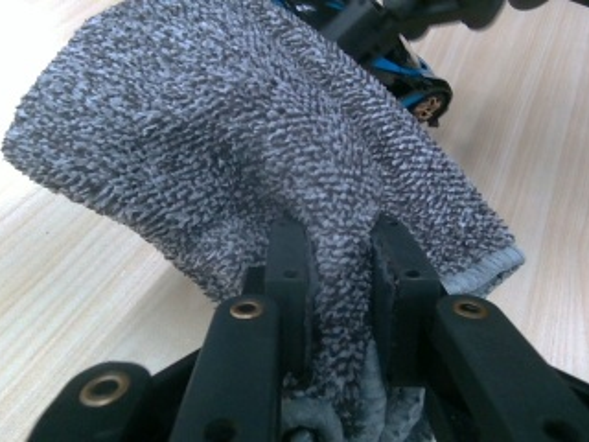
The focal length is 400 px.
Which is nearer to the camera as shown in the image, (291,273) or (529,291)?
(291,273)

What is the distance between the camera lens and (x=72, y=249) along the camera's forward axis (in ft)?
0.636

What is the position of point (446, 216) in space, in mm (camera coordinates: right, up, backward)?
(40, 1, -104)

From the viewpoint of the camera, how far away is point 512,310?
0.201m

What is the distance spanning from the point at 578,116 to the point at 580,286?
0.140 m

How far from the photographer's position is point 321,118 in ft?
0.324

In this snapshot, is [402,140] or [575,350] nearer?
[402,140]

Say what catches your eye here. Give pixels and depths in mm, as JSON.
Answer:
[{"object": "car", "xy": [407, 78], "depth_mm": 195}]

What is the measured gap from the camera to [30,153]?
0.099m

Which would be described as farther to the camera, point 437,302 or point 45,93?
point 45,93

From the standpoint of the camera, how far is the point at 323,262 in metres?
0.091

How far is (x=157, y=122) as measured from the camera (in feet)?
0.327

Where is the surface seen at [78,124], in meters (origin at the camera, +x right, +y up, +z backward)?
(-0.054, 0.024, -0.099)

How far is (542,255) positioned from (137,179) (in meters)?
0.215

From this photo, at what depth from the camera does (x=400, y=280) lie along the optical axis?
2.93 inches

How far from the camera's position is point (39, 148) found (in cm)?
9.9

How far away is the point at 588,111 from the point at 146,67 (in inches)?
12.40

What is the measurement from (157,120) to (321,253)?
0.171 ft
